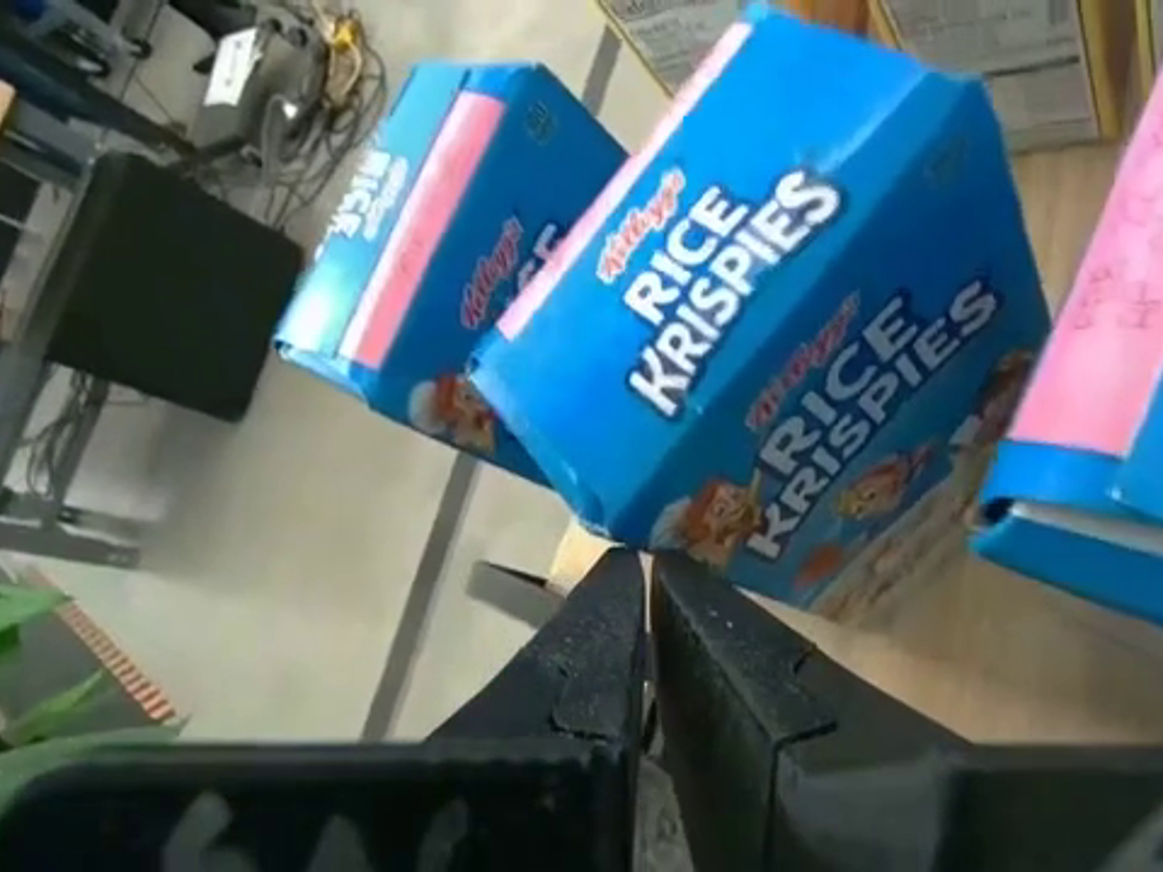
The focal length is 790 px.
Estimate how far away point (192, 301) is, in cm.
217.7
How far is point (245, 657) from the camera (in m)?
1.987
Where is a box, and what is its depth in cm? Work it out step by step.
Pixel: (752, 362)
Edge pixels: (633, 544), (986, 97)
Size in the image = √((986 - 633)² + (544 - 97)²) = 570 px
Real size ≈ 6.9 cm
Depth = focal length · real size / size in the image = 790 · 6.9 / 570 = 9.6 cm
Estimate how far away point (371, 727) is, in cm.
164.3
